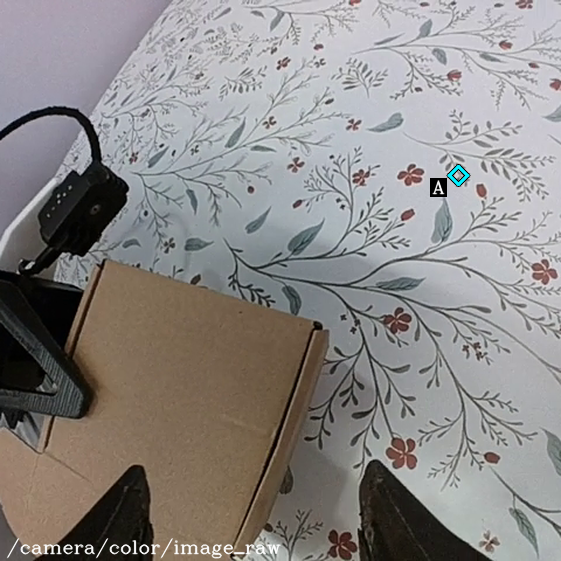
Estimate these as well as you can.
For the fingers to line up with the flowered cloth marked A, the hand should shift 5 in to the right.
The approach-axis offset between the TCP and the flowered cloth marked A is 6 in.
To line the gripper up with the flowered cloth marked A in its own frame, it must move 2 in up.
